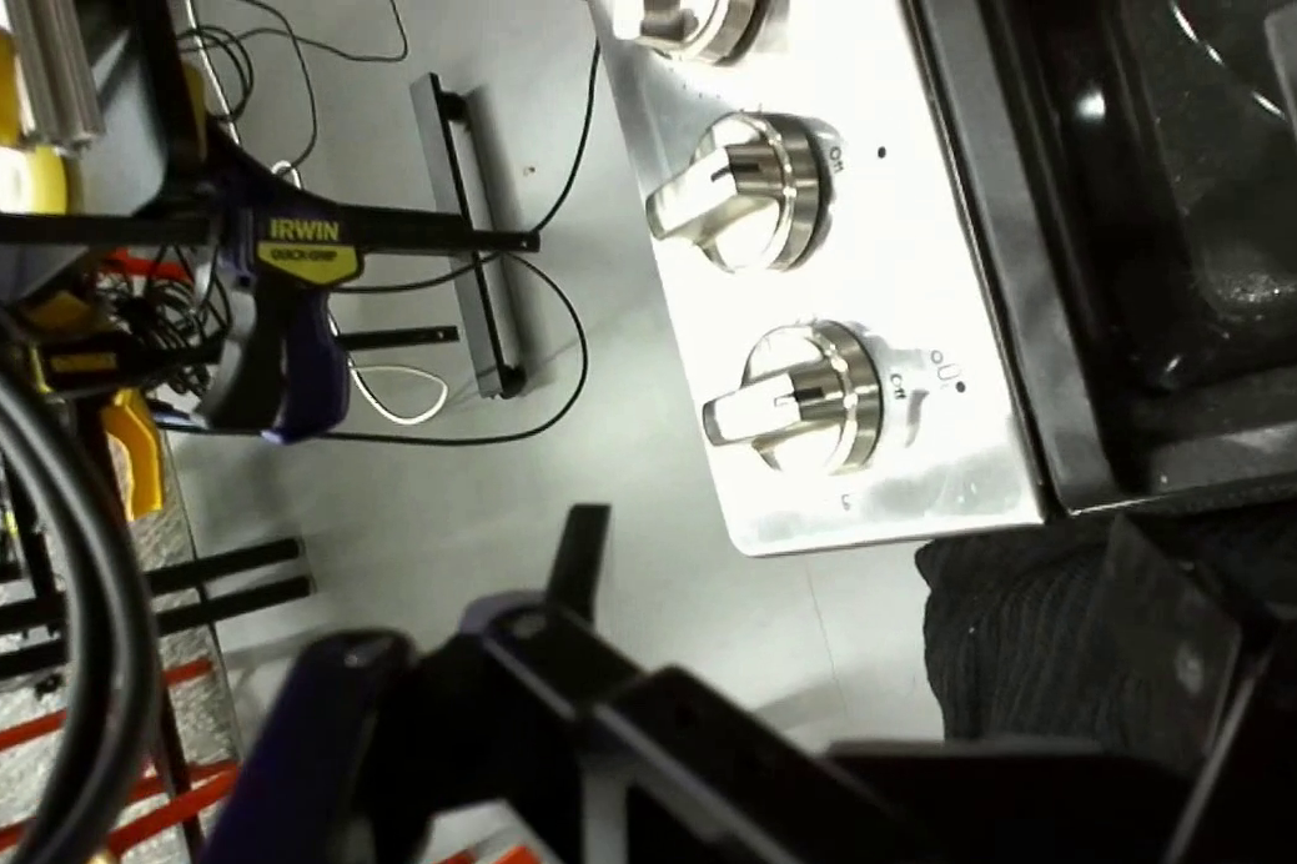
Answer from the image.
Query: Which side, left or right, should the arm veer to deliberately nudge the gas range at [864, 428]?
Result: right
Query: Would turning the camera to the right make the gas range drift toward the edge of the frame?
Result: no
